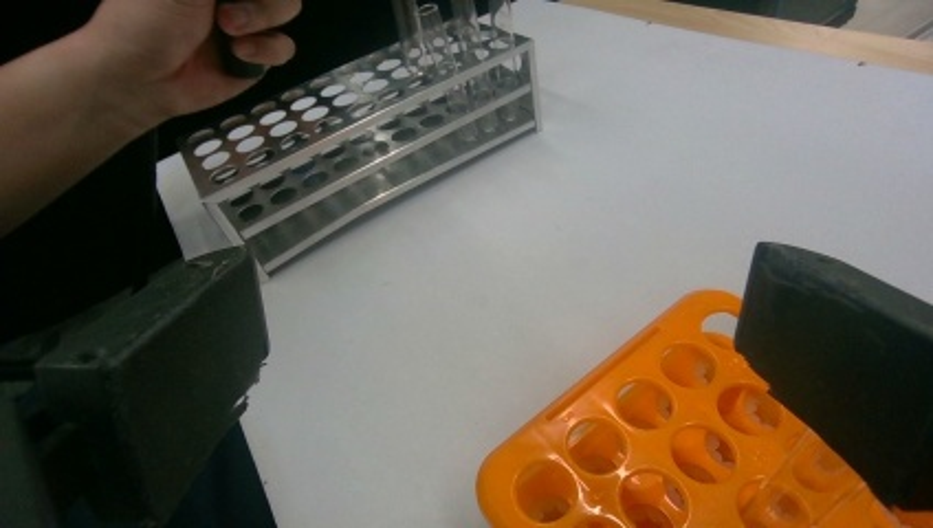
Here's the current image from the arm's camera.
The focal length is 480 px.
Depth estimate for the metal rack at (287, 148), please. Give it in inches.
About 11.6 in
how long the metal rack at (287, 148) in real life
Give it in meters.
About 0.242 m
